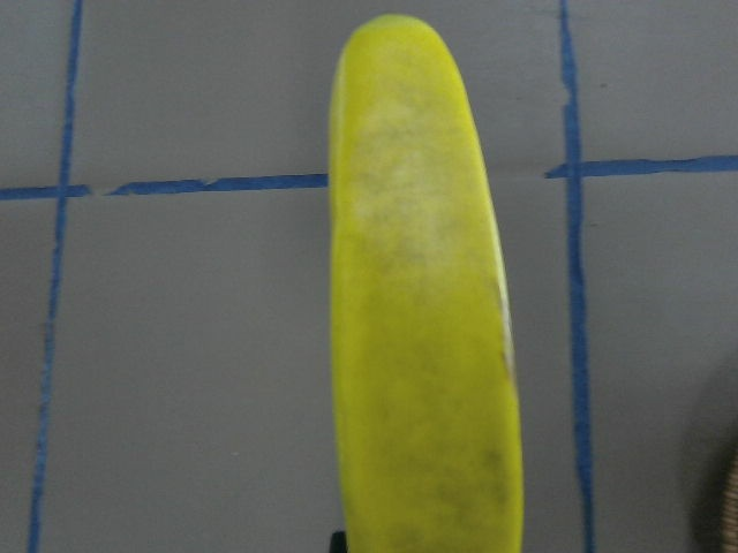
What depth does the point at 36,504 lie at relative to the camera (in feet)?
1.396

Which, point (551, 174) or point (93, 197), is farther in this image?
point (93, 197)

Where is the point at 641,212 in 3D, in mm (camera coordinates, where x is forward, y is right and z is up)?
(337, 171, 39)

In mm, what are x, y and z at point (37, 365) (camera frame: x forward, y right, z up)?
(439, -275, -75)

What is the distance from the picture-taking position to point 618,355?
0.331m

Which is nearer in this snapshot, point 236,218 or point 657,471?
point 657,471

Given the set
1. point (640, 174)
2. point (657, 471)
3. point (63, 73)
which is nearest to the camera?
point (657, 471)

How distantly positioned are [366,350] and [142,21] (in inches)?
17.80

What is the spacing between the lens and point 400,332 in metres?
0.112

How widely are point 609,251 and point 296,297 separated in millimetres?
214

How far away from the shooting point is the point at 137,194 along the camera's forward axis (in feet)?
1.422

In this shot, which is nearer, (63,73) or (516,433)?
(516,433)

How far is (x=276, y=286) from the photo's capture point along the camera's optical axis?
15.53 inches

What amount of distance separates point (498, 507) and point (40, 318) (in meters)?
0.445

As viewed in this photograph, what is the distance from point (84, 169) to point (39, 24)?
15.4cm

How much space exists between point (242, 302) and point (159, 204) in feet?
0.360

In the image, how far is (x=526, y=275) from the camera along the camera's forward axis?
35.0 cm

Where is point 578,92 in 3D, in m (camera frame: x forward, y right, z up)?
(0.355, 0.138, 0.121)

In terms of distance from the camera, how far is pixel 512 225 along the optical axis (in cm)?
35.6

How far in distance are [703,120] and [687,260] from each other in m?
0.090

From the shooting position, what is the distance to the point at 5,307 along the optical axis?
45.5 centimetres

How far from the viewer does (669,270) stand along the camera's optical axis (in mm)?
329

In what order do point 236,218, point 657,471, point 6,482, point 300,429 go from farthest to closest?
point 6,482, point 236,218, point 300,429, point 657,471
